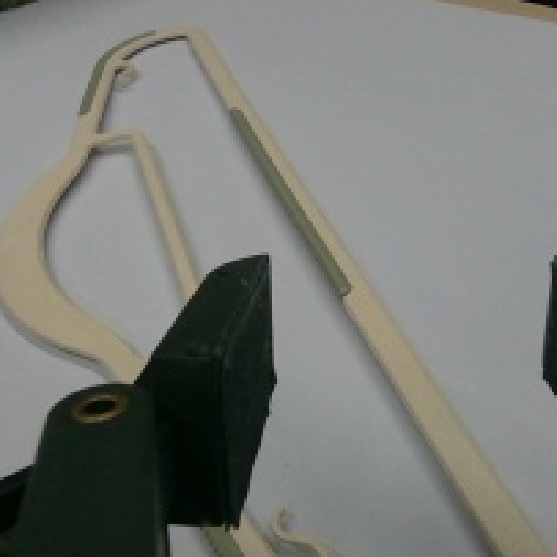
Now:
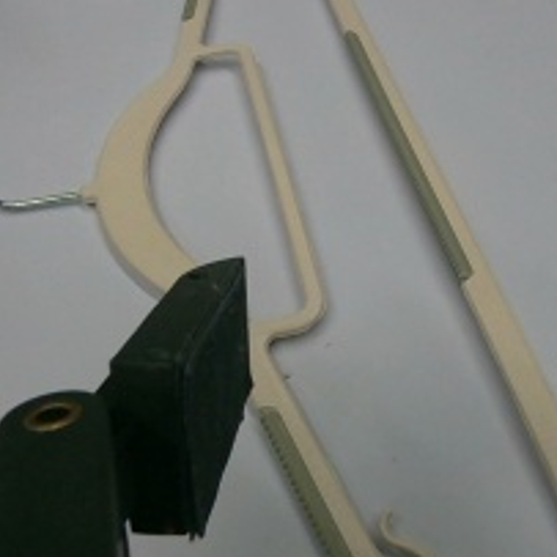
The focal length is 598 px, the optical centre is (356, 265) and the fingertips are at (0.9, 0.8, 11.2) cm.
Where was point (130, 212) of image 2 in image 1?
[28, 281]
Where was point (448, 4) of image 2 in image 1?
[325, 80]
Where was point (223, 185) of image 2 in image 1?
[119, 249]
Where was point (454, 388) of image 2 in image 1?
[343, 390]
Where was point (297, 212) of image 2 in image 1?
[189, 263]
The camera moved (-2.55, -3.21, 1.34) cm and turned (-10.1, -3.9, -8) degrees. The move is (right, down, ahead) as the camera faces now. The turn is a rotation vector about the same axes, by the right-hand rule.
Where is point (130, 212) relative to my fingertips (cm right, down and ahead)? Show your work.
Same point in image 1: (28, 281)
Lens distortion: small
Without the rotation = (28, 281) rotated by (10.1, 3.9, 8) degrees = (82, 134)
Parallax in y = 134 - 212 = -78 px
Pixels from centre = 134 - 265 = -131 px
Depth = (focal length · move down - pixels from centre · move ahead) / parallax = (598 · (-3.21) - (-131) · 1.34) / (-78) = (-1919.58 - (-175.54)) / (-78) = -1744.04 / (-78) = 22.4 cm
Right of the camera = (x - centre x) · depth / focal length = (130 - 356) · 22.4 / 598 = -8.5 cm
Down from the camera = (y - centre y) · depth / focal length = (212 - 265) · 22.4 / 598 = -2.0 cm
Offset = (right, down, depth) - fingertips = (-8.5, -2.0, 22.4) - (0.9, 0.8, 11.2) = (-9.4, -2.8, 11.2) cm
Would the fingertips close on that exact spot? no
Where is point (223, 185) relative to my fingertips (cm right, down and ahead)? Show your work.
Same point in image 1: (119, 249)
Lens distortion: small
Without the rotation = (119, 249) rotated by (10.1, 3.9, 8) degrees = (171, 113)
Parallax in y = 113 - 185 = -72 px
Pixels from centre = 113 - 265 = -152 px
Depth = (focal length · move down - pixels from centre · move ahead) / parallax = (598 · (-3.21) - (-152) · 1.34) / (-72) = (-1919.58 - (-203.68)) / (-72) = -1715.9 / (-72) = 23.8 cm
Right of the camera = (x - centre x) · depth / focal length = (223 - 356) · 23.8 / 598 = -5.3 cm
Down from the camera = (y - centre y) · depth / focal length = (185 - 265) · 23.8 / 598 = -3.2 cm
Offset = (right, down, depth) - fingertips = (-5.3, -3.2, 23.8) - (0.9, 0.8, 11.2) = (-6.2, -4.0, 12.6) cm
Would the fingertips close on that exact spot? no
